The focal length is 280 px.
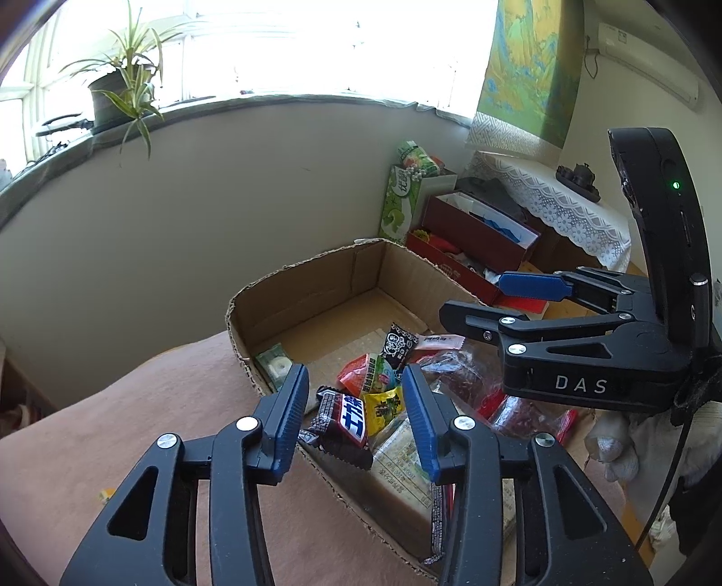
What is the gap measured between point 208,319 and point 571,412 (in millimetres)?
749

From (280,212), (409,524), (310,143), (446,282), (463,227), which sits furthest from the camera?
(463,227)

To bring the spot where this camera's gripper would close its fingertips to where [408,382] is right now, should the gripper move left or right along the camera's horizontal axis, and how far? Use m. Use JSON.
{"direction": "right", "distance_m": 0.022}

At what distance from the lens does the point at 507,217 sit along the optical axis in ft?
2.375

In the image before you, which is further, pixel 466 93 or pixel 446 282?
pixel 466 93

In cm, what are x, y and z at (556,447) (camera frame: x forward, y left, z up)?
(5.9, -6.1, -4.5)

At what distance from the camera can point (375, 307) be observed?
10.96 inches

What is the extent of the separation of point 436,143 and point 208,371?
89.2 centimetres

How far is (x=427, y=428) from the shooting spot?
0.079 meters

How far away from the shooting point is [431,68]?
2.374 ft

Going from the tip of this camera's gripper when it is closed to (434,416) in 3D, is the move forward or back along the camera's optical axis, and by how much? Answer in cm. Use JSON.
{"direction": "back", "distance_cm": 4.7}

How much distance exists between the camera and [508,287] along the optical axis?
7.37 inches

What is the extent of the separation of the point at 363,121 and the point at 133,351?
821 millimetres

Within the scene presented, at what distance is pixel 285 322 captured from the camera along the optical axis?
0.242m

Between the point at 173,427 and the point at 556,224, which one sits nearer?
the point at 173,427

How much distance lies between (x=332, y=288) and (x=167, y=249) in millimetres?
439

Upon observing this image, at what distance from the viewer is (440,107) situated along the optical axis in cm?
67.9

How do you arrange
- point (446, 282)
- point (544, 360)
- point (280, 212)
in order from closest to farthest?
point (544, 360)
point (446, 282)
point (280, 212)

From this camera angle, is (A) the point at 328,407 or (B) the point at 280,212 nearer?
(A) the point at 328,407

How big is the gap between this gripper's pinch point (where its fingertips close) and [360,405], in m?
0.044

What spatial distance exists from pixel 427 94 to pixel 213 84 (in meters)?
0.881

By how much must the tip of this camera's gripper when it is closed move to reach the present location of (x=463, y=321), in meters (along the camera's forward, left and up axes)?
(0.011, -0.058, 0.023)

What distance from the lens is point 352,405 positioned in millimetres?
158

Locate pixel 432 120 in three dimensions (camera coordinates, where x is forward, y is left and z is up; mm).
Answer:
(698, -232, 548)

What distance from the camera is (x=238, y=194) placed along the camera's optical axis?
521 millimetres

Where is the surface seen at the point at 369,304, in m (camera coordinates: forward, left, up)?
(0.280, -0.013, -0.005)

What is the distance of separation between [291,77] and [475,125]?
87.4 cm
